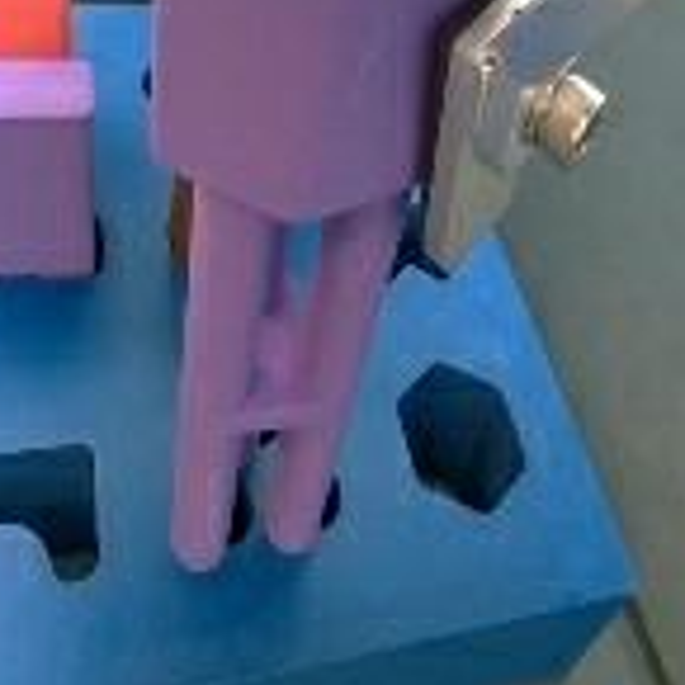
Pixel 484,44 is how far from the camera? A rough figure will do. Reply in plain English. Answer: That's 0.11 metres.
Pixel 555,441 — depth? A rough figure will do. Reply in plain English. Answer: I'd estimate 0.25 metres.
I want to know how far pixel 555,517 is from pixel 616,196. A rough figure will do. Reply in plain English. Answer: They're about 0.14 metres apart.
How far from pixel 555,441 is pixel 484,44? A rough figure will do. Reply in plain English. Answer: Looks like 0.16 metres.
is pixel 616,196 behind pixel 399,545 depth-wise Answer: Yep.
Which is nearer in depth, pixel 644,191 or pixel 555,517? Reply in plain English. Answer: Pixel 555,517, I think.
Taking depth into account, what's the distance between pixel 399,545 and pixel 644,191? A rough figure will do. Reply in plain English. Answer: ~0.18 metres
